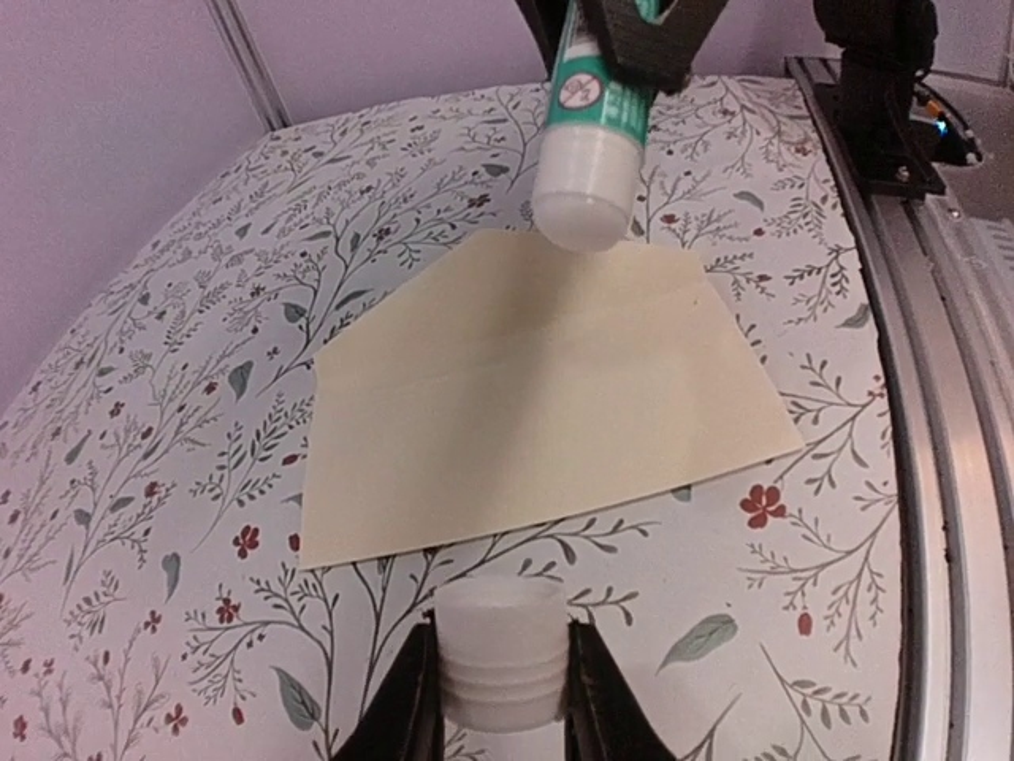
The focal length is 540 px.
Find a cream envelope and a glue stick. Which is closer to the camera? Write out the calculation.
Cream envelope: pixel (533, 384), depth ≈ 25.4 cm
Glue stick: pixel (596, 119), depth ≈ 9.8 cm
Depths: 9.8 < 25.4
Answer: glue stick
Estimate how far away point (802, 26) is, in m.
0.456
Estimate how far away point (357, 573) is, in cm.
20.8
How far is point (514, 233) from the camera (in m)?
0.343
